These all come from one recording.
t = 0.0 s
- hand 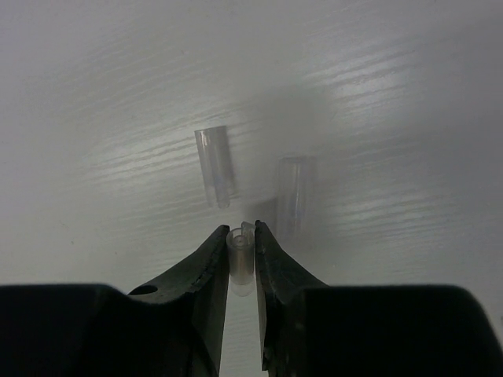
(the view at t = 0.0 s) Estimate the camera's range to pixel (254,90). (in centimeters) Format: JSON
{"answer_cm": 15.2}

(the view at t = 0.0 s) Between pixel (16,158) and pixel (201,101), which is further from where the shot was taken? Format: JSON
{"answer": "pixel (16,158)"}

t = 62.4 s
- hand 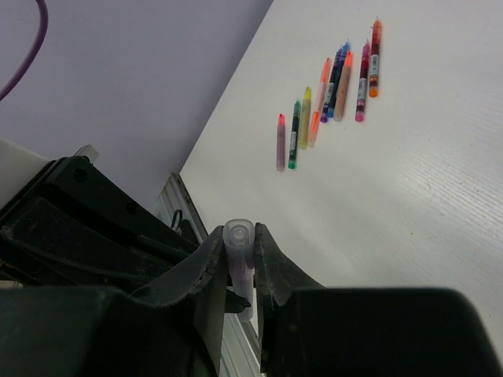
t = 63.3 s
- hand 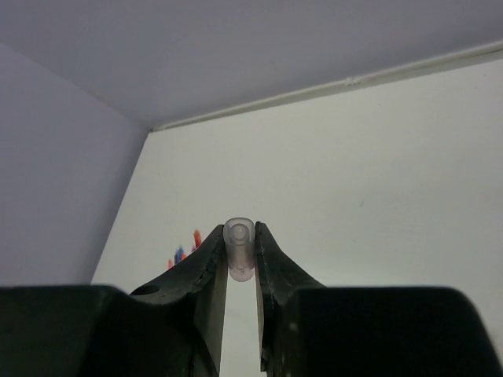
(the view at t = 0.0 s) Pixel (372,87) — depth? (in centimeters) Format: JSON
{"answer_cm": 14.4}

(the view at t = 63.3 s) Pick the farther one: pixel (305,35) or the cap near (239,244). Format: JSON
{"answer": "pixel (305,35)"}

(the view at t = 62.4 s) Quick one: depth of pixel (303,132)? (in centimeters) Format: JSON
{"answer_cm": 46.1}

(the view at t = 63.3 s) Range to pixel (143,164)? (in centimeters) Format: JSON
{"answer_cm": 80.7}

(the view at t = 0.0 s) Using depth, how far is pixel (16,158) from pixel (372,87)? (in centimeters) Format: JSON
{"answer_cm": 20.2}

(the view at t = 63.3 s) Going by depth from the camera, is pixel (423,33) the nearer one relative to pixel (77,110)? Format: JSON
{"answer": true}

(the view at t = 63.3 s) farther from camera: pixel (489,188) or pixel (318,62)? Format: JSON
{"answer": "pixel (318,62)"}

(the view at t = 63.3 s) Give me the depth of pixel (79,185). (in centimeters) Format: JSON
{"answer_cm": 77.1}

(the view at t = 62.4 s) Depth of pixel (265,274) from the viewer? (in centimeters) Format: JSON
{"answer_cm": 8.6}

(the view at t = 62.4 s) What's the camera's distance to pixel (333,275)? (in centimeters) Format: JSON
{"answer_cm": 35.4}

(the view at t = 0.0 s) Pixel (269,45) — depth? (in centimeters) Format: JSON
{"answer_cm": 14.6}

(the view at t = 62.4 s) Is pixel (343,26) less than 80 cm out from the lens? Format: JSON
{"answer": true}

